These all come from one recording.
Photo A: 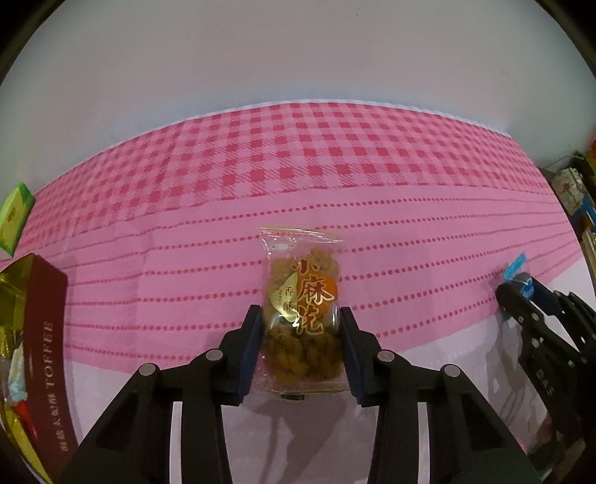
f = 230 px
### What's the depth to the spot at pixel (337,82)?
0.244 m

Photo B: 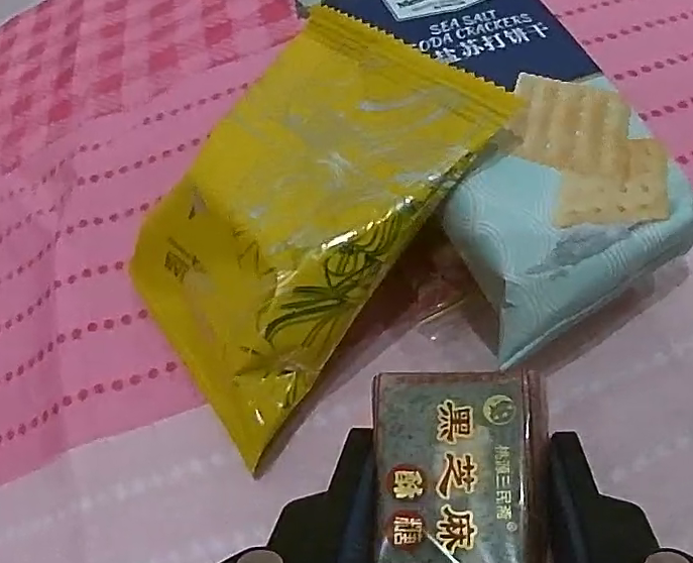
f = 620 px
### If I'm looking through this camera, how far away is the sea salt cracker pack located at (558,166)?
0.123 m

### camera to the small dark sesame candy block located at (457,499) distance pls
0.102 m

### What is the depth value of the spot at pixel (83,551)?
0.138 m

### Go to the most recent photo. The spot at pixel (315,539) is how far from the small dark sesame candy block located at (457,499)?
0.029 m

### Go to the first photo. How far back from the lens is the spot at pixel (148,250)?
0.156 m

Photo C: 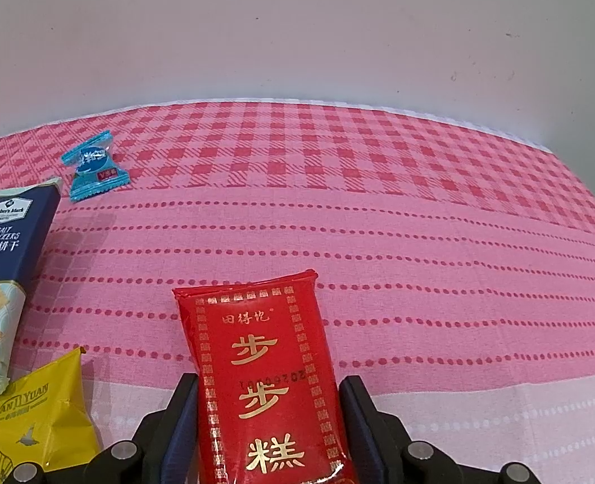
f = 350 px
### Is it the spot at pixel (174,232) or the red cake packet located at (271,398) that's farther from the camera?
the spot at pixel (174,232)

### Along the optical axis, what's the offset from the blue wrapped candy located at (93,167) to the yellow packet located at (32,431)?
-0.128 m

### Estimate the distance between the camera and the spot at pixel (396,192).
0.226 m

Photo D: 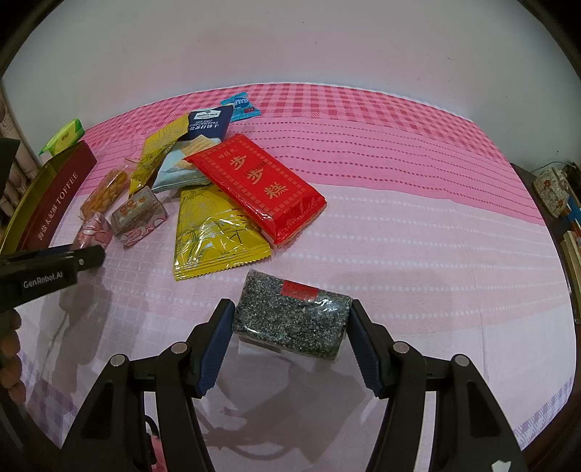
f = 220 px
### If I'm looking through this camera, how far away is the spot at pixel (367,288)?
0.144 m

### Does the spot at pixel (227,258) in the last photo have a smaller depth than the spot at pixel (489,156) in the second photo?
no

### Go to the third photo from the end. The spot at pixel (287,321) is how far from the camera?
0.128 m

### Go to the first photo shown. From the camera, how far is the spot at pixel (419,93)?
0.255 m

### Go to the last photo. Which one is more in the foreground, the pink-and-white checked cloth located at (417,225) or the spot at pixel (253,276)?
the spot at pixel (253,276)

